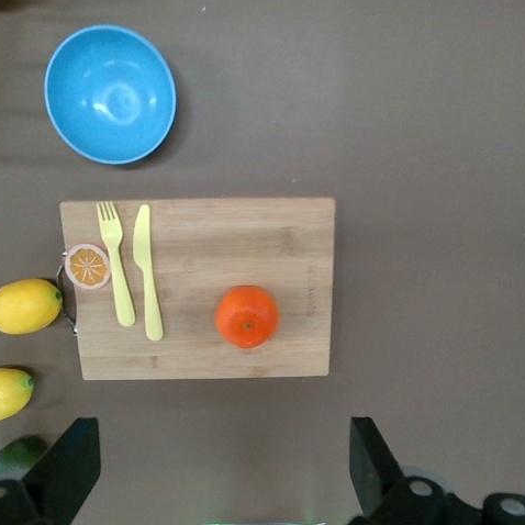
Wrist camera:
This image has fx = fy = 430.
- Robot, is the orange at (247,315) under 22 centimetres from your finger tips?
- No.
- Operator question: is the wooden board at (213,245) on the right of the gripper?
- No.
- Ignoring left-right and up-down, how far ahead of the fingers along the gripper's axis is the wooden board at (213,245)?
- Approximately 364 millimetres.
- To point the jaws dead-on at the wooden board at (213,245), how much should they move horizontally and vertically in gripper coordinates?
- Left 38 millimetres, up 56 millimetres.
